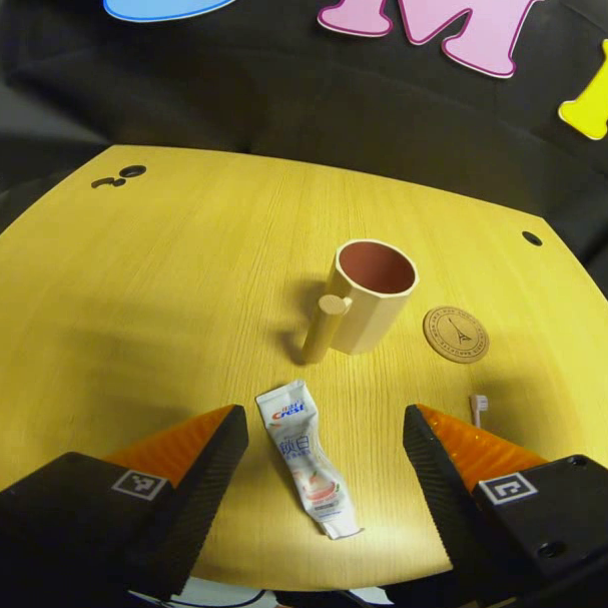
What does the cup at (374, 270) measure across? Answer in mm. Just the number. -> 67
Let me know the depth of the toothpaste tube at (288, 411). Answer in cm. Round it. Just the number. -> 24
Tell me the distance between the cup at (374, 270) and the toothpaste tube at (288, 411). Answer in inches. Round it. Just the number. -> 7
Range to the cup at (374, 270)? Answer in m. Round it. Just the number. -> 0.31
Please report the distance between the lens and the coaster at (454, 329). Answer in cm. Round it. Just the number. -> 36
